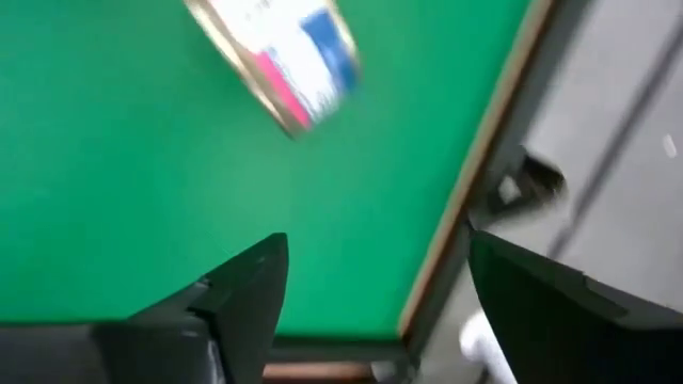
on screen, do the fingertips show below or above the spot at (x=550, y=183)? Below
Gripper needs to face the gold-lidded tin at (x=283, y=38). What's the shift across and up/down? Left 0.032 m; up 0.064 m
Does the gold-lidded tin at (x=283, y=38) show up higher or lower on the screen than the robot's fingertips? Higher
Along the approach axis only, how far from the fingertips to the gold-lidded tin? 0.045 m
